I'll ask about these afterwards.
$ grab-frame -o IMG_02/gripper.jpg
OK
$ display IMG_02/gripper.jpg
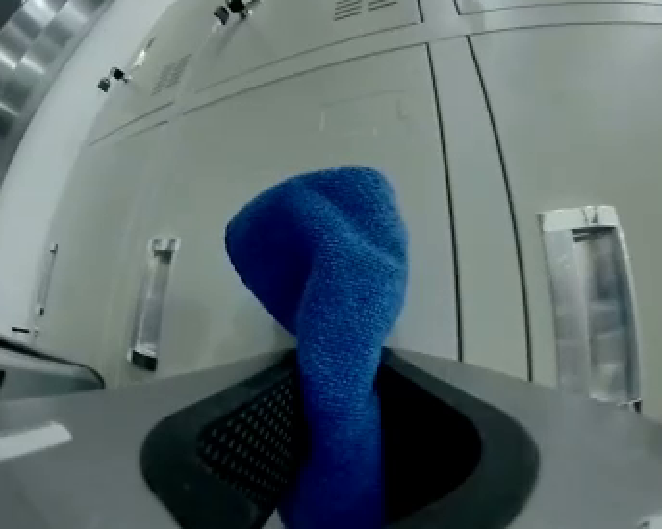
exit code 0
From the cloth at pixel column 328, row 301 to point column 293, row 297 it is 1 inch.
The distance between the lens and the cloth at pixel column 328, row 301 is 4 inches.
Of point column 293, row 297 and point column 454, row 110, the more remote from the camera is point column 454, row 110.
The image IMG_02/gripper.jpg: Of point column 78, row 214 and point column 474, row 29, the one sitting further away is point column 78, row 214.
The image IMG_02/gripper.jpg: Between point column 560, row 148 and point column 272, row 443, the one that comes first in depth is point column 272, row 443.
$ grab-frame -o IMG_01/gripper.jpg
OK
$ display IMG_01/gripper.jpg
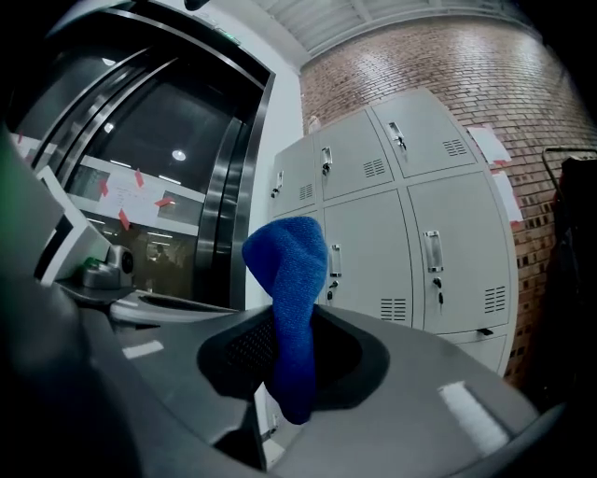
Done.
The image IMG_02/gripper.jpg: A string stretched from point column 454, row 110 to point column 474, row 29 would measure 3 inches.
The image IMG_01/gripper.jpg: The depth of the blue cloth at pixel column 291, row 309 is 3 inches.
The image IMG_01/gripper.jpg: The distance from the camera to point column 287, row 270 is 3 inches.
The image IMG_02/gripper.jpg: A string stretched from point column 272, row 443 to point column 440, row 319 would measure 4 inches.
